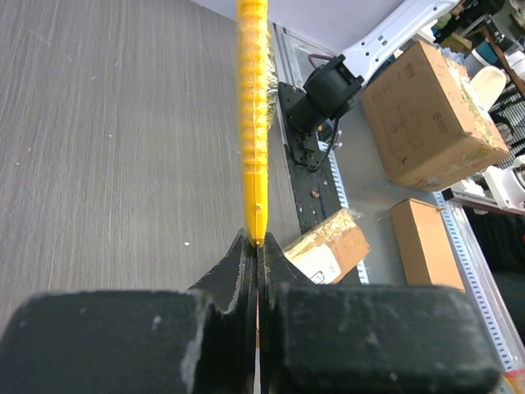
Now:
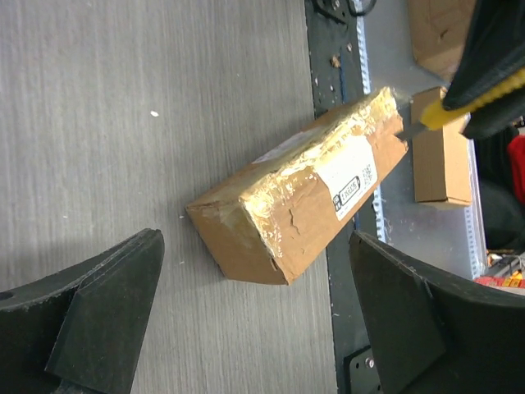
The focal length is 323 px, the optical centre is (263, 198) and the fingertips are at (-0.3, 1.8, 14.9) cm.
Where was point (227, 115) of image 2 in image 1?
[233, 239]
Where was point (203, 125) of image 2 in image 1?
[217, 247]
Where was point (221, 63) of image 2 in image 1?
[229, 208]
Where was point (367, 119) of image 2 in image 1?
[327, 232]
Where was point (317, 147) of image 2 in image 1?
[287, 253]
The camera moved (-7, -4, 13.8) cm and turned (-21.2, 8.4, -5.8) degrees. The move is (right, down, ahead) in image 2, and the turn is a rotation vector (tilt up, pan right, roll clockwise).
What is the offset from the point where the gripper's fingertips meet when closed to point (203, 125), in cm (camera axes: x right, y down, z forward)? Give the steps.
In image 1: (217, 247)
Lens distortion: small
With the camera's turn undone = (217, 247) rotated by (21.2, -8.4, 5.8) degrees = (167, 118)
Disparity in x = 167 - 203 = -36 px
Pixels from centre = 167 - 263 = -96 px
Depth = (focal length * move right - pixels from centre * move ahead) / disparity = (323 * (-7) - (-96) * 13.8) / (-36) = (-2261 - (-1324.8)) / (-36) = -936.2 / (-36) = 26.0 cm
Right of the camera = (x - centre x) * depth / focal length = (203 - 263) * 26.0 / 323 = -4.8 cm
Down from the camera = (y - centre y) * depth / focal length = (125 - 198) * 26.0 / 323 = -5.9 cm
From the fingertips = (right, down, depth) - fingertips = (-4.8, -5.9, 26.0) - (-0.3, 1.8, 14.9) = (-4.5, -7.7, 11.1) cm
Between the fingers? no
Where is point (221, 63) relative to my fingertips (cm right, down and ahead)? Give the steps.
In image 1: (229, 208)
Lens distortion: small
With the camera's turn undone = (229, 208) rotated by (21.2, -8.4, 5.8) degrees = (181, 76)
Disparity in x = 181 - 221 = -40 px
Pixels from centre = 181 - 263 = -82 px
Depth = (focal length * move right - pixels from centre * move ahead) / disparity = (323 * (-7) - (-82) * 13.8) / (-40) = (-2261 - (-1131.6)) / (-40) = -1129.4 / (-40) = 28.2 cm
Right of the camera = (x - centre x) * depth / focal length = (221 - 263) * 28.2 / 323 = -3.7 cm
Down from the camera = (y - centre y) * depth / focal length = (63 - 198) * 28.2 / 323 = -11.8 cm
From the fingertips = (right, down, depth) - fingertips = (-3.7, -11.8, 28.2) - (-0.3, 1.8, 14.9) = (-3.4, -13.6, 13.3) cm
Between the fingers? no
